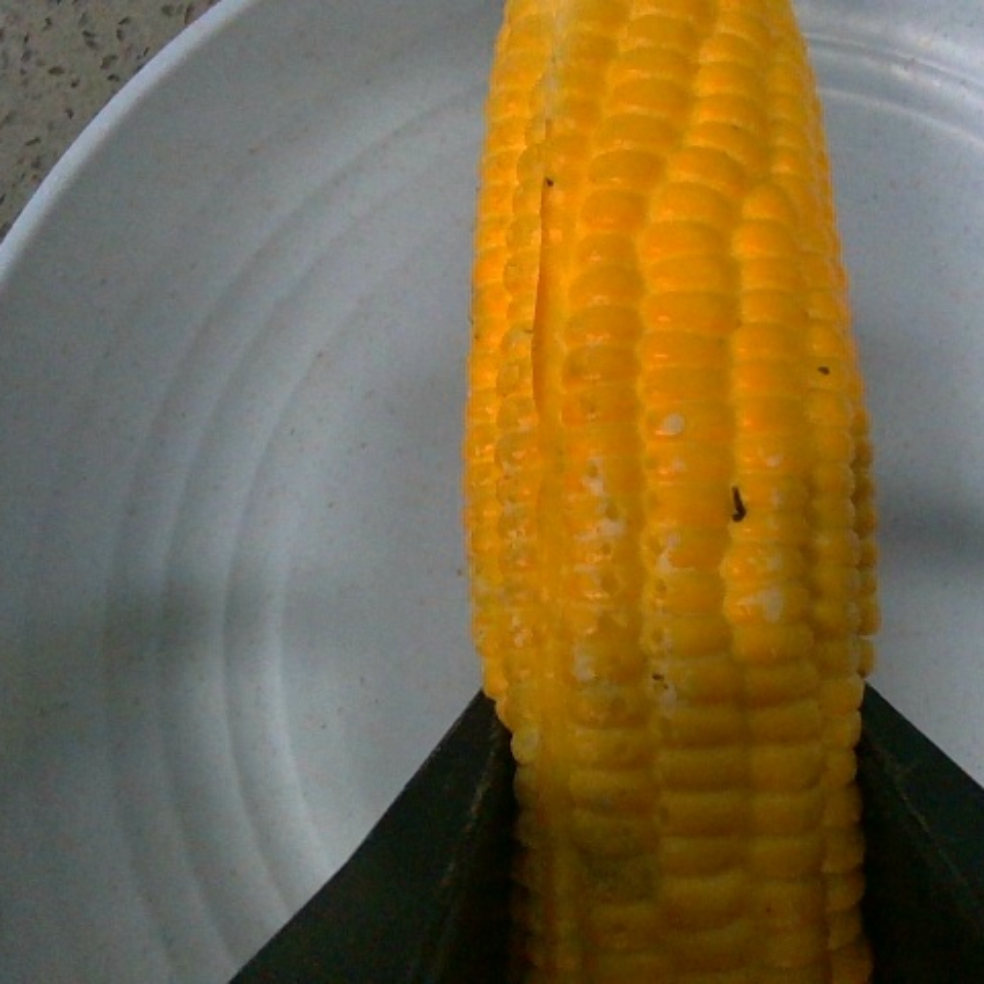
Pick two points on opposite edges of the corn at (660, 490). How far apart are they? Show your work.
Actual size: about 4.1 cm
Edges: (467, 495), (873, 486)
Size in the image = sqrt((873 - 467)^2 + (495 - 486)^2) = 406 px
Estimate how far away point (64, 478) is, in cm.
10.3
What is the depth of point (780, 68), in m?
0.083
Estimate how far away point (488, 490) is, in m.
0.081
